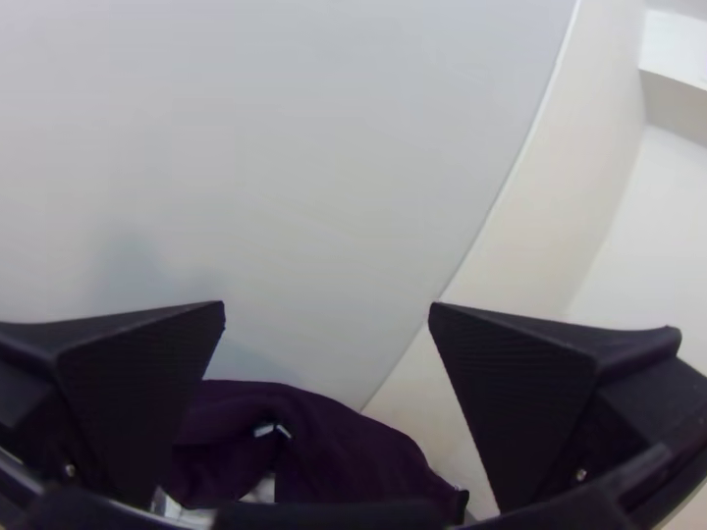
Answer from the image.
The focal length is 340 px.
Which is farther out, the surface at (487, 225) or the surface at (130, 112)?
Answer: In terms of distance to the camera, between the surface at (487, 225) and the surface at (130, 112) the larger belongs to the surface at (487, 225).
Checking: how far is the surface at (427, 156) from my camera right now in m?
Answer: The camera is separated from the surface at (427, 156) by 0.460 metres.
Please report the distance between the lens and the surface at (484, 53). Answer in m.
Answer: From the lens, the surface at (484, 53) is about 0.417 metres away.
Estimate how far from the lens the surface at (448, 192) is. Answer in m.
Answer: In camera coordinates, the surface at (448, 192) has a depth of 0.519 metres.
camera to the surface at (214, 27) distance pls
Answer in m.
Answer: The estimated depth of the surface at (214, 27) from the camera is 0.247 metres.
Give me the direct distance from the surface at (448, 192) to the surface at (427, 156). Answer in m.
Answer: The distance from the surface at (448, 192) to the surface at (427, 156) is 0.084 metres.
Give me the depth of the surface at (496, 149). Answer in m.
Answer: The camera sees the surface at (496, 149) at a depth of 0.532 metres.
